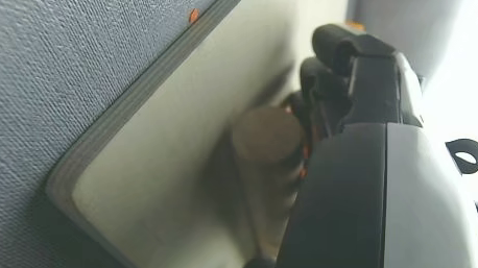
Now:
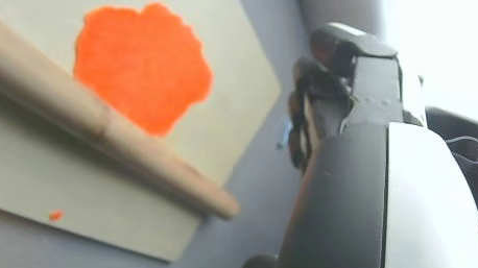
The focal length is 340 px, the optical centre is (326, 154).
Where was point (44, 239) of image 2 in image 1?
out of view
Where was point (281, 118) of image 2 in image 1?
hidden
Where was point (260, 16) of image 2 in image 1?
hidden
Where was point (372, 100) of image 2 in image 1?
moved
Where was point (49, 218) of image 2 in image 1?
out of view
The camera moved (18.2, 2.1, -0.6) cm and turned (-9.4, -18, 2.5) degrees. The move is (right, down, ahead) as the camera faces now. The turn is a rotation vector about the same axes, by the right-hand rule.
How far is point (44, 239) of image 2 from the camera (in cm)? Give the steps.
Match in image 1: out of view, so can't triangulate
Depth by eye: about 22.2 cm
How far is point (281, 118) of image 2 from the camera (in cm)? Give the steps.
Match in image 1: hidden, so can't triangulate
Depth by eye: about 45.0 cm
